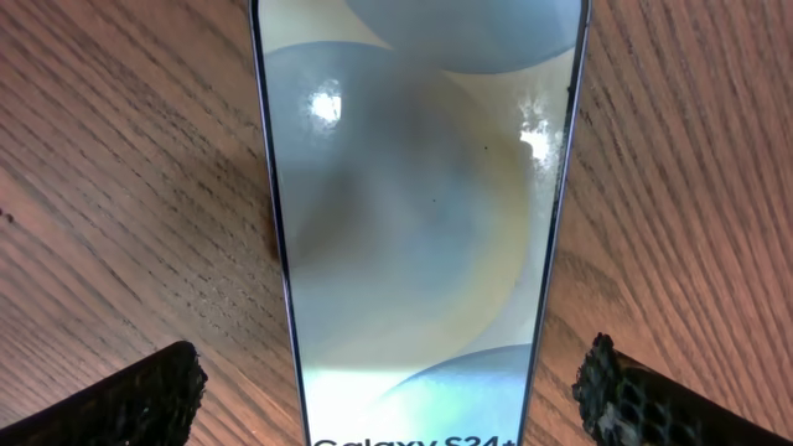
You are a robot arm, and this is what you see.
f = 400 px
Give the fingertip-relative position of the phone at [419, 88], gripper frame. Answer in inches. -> right by 0.3, up by 2.3, forward by 1.4
